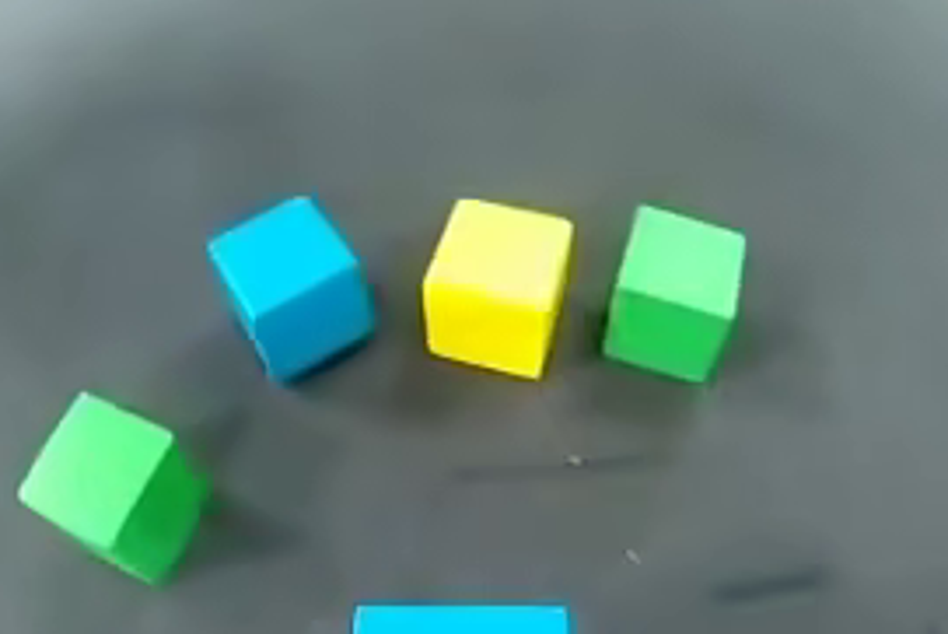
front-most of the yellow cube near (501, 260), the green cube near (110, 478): green cube
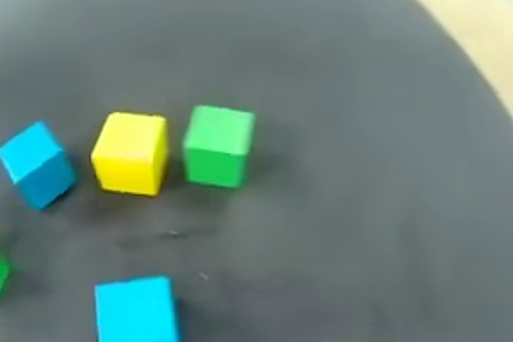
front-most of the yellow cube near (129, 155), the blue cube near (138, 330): blue cube
